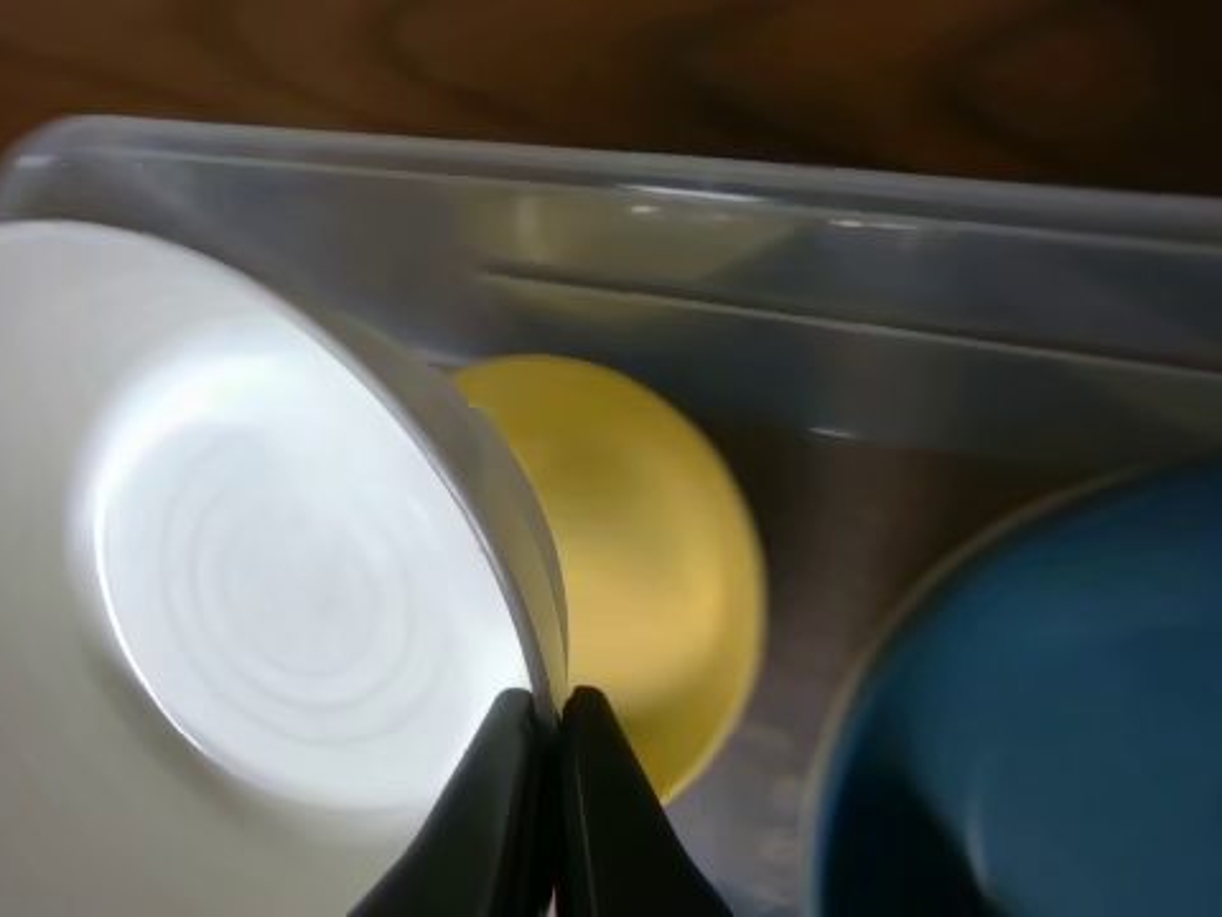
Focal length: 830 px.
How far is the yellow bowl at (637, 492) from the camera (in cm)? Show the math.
Actual size ≈ 9.6 cm
Opposite edges: (567, 359), (719, 748)
Size in the image = √((719 - 567)² + (748 - 359)²) = 418 px
Depth = focal length × actual size / size in the image = 830 × 9.6 / 418 = 19.1 cm
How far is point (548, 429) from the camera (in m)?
0.20
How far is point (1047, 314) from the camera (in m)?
0.23
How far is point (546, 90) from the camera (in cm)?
28.4
